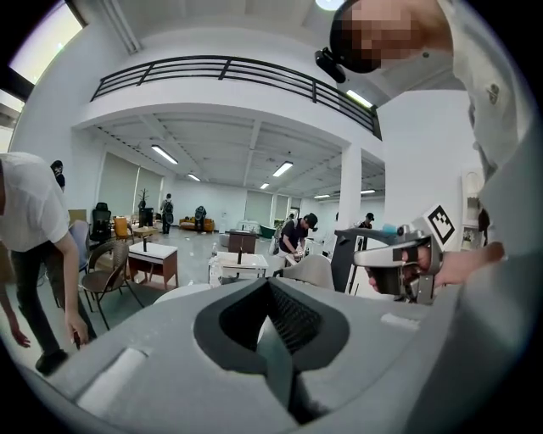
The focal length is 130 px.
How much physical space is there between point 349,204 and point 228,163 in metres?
3.83

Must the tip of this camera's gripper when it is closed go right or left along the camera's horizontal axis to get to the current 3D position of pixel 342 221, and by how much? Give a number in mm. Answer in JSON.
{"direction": "right", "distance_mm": 1129}

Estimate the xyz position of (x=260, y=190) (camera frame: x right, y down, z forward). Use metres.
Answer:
(-0.355, -1.039, 5.325)

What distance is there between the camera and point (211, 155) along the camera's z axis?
3.49 meters

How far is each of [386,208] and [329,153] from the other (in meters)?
1.73

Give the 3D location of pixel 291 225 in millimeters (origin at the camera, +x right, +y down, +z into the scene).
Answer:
(368, 178, 2024)

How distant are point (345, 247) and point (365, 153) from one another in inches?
75.10

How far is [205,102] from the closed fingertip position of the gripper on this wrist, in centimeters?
202.2

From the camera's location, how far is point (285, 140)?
2460mm

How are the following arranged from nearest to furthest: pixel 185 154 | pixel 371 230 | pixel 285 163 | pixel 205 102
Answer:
pixel 371 230 → pixel 205 102 → pixel 285 163 → pixel 185 154

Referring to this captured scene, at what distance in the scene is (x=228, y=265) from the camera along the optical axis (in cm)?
138.4

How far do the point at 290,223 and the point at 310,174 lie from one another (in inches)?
98.78

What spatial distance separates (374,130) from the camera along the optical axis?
211.4 centimetres

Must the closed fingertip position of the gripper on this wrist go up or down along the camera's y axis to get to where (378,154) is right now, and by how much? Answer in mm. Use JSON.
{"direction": "up", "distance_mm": 1237}

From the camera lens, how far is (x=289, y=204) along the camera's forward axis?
518.2 cm

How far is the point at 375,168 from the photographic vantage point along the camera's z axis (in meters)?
2.80

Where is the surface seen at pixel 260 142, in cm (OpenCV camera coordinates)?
(-17.1, -163.6, 267.2)

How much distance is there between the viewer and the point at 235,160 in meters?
3.81

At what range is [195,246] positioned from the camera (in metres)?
3.85

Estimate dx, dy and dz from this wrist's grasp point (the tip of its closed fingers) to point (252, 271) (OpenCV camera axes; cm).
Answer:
(-20.2, 63.9, 136.0)

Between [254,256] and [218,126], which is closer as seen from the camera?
[254,256]

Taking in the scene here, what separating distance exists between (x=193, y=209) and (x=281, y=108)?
4807 mm

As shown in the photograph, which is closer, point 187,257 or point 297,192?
point 187,257

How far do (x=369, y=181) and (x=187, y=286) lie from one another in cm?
525.1

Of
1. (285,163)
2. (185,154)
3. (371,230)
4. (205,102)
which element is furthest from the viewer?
(185,154)

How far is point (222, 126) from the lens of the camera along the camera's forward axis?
211.5 cm

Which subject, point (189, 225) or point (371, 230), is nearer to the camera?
point (371, 230)
